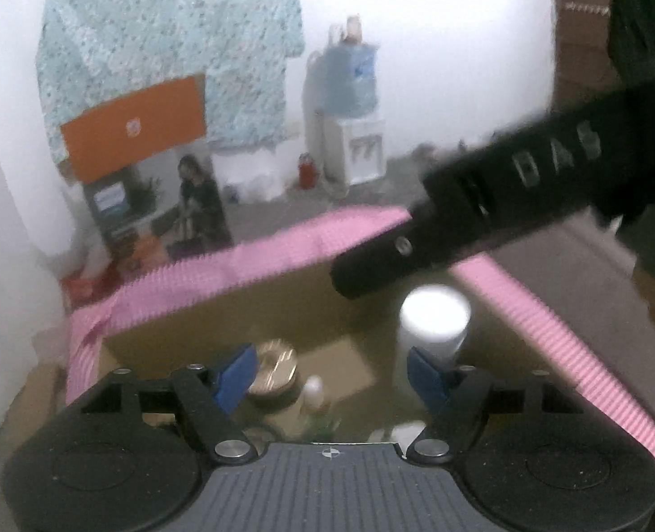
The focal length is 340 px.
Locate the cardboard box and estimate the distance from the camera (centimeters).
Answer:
(206, 318), 27.5 centimeters

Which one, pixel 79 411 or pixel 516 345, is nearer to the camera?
pixel 79 411

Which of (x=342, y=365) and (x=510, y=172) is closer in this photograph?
(x=510, y=172)

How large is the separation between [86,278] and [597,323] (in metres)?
1.53

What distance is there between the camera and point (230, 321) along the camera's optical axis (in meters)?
0.29

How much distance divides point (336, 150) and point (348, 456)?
1704 mm

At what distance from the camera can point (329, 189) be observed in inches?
66.67

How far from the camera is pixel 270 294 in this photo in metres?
0.29

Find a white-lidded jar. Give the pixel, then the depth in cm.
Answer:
(435, 324), 22.1 cm

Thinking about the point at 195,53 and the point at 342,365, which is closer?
the point at 342,365

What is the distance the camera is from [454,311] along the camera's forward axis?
228 mm

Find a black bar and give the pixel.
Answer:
(489, 214)

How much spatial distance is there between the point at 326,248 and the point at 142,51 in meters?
1.41

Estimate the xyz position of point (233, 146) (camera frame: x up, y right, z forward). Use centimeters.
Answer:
(59.9, -47.1, 157.1)

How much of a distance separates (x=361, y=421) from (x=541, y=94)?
3005mm

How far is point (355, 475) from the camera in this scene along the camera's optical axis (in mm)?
53

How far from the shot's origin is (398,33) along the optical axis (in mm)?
1525

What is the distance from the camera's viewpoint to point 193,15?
1128 mm

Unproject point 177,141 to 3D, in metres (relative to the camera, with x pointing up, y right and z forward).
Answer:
(0.371, -0.448, 0.889)

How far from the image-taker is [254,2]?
3.942 feet
